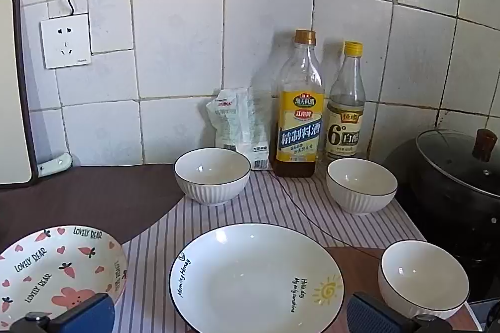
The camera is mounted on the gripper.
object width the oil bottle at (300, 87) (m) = 0.074
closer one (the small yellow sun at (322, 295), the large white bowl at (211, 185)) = small yellow sun
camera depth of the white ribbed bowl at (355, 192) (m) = 0.518
